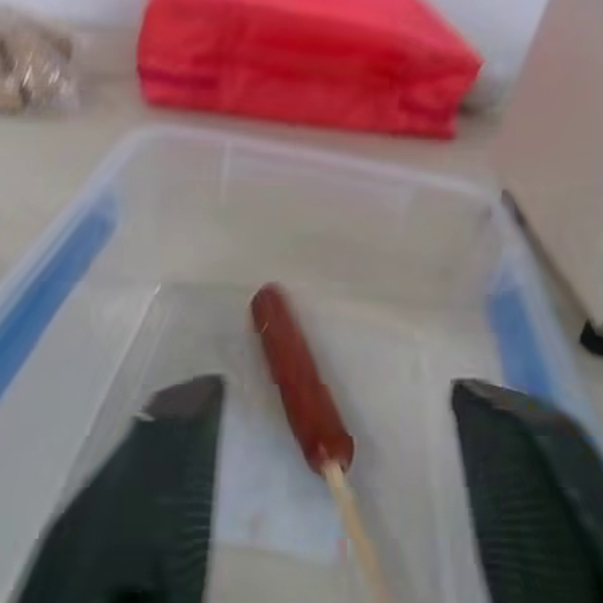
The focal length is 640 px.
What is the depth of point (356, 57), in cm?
42.3
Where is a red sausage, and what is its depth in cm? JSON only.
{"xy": [312, 414], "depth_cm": 20.4}
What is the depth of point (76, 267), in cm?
18.4
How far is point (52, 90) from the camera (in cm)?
38.5
